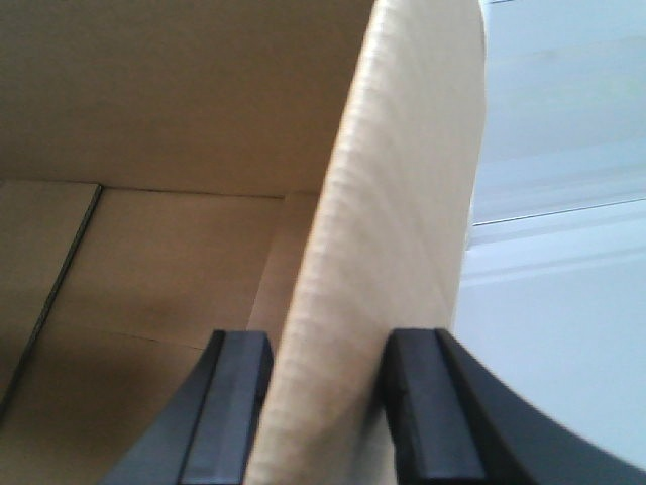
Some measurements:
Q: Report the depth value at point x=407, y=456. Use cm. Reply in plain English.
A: Roughly 7.7 cm from the viewpoint.
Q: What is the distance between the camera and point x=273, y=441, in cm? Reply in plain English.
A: Depth: 7.4 cm.
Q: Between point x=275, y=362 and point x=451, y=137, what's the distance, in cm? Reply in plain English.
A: My estimate is 9.5 cm.
